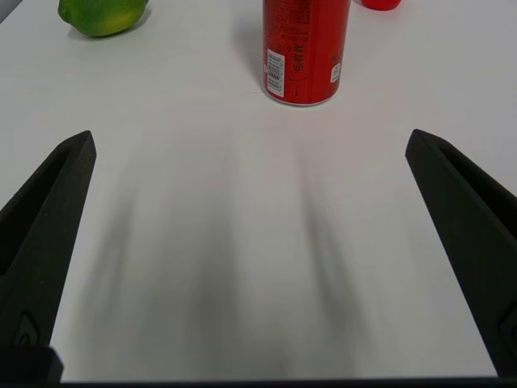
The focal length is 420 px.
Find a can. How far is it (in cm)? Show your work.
Pixel: (306, 16)
Endpoints: (263, 15), (348, 16)
Span in pixels = sqrt((348 - 263)^2 + (16 - 15)^2) = 85 px
True span ≈ 5.5 cm
Distance from the camera = focal length * true span / span in pixels = 420 * 5.5 / 85 = 27.2 cm
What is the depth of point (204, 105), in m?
0.316
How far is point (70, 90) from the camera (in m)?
0.344
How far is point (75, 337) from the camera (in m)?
0.188
